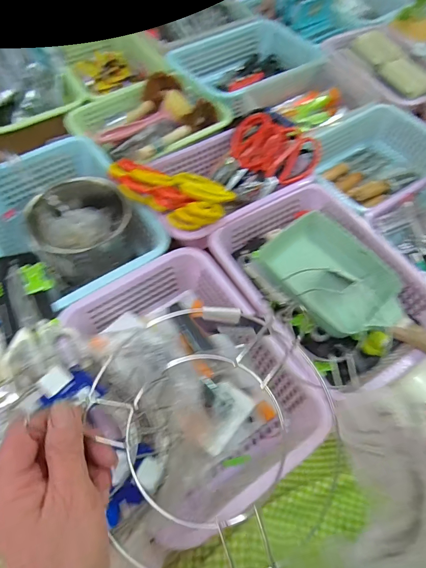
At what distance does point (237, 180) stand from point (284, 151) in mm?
102

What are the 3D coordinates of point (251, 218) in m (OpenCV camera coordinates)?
(0.069, -0.116, 0.645)

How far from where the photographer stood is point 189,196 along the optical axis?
0.62 metres

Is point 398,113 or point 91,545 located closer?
point 91,545

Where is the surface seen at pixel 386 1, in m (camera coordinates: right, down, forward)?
(0.532, -0.866, 1.108)

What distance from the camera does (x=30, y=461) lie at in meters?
0.22

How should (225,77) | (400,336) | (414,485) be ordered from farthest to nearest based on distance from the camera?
1. (225,77)
2. (400,336)
3. (414,485)

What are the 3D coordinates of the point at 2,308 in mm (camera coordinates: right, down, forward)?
(-292, 34, 503)

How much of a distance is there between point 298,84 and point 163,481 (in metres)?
0.89

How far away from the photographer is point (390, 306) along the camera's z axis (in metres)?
0.52

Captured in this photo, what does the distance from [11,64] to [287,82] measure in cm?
65.0

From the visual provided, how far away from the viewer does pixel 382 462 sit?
25.6 centimetres

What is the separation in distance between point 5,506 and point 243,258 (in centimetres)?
48.7

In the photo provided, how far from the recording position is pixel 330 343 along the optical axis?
21.53 inches

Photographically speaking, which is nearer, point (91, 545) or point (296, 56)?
point (91, 545)

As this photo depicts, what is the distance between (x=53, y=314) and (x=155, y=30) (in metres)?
0.89

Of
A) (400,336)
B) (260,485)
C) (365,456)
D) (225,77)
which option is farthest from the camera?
(225,77)

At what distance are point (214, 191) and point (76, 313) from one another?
0.33m

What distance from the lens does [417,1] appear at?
95.3cm

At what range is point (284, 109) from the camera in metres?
0.91

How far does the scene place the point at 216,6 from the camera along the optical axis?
1.03 meters

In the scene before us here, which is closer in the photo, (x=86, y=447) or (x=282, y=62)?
(x=86, y=447)

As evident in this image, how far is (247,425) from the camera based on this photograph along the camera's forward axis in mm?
518
